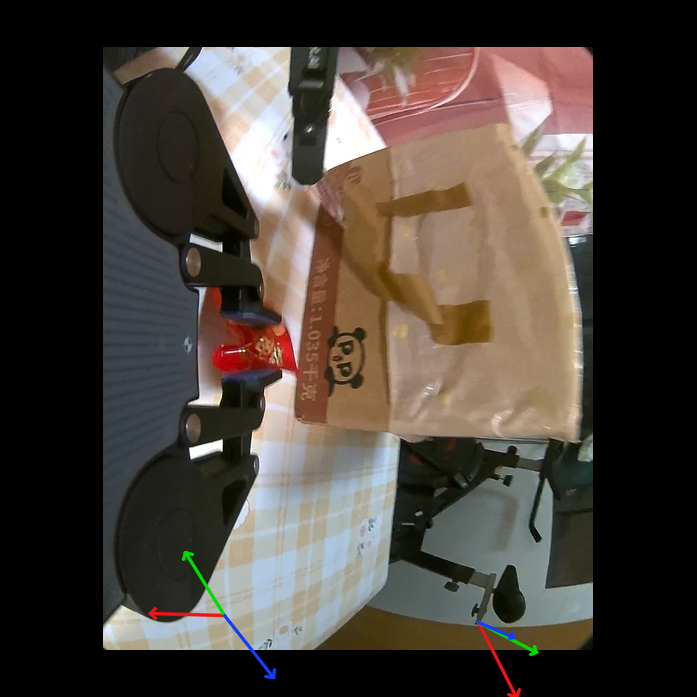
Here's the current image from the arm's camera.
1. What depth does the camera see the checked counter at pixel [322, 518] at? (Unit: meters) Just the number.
0.249
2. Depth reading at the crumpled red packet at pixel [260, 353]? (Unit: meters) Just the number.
0.127
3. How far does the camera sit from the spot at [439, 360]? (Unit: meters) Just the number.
0.176
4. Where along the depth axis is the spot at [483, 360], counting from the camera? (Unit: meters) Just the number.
0.161
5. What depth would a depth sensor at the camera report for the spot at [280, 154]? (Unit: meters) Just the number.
0.230
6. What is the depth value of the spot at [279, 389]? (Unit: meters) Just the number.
0.217
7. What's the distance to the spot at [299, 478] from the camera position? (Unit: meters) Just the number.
0.228
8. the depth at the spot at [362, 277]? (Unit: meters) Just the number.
0.222
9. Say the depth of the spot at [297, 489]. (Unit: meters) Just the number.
0.224
